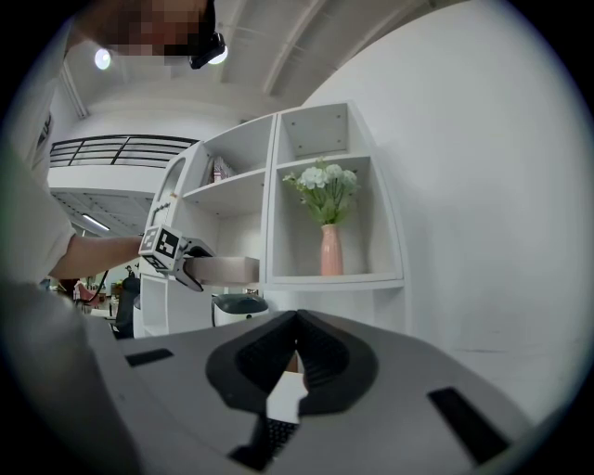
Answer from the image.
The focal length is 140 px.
I'm checking: the box at pixel x=223, y=269 further than 40 centimetres from the camera? Write 1 for yes and 0 for no. Don't guess: give None if it isn't shown.
0
Could you tell me how far apart the point at x=294, y=218 and the point at x=236, y=271 really are? (in centimetres) Digits only.
30.0
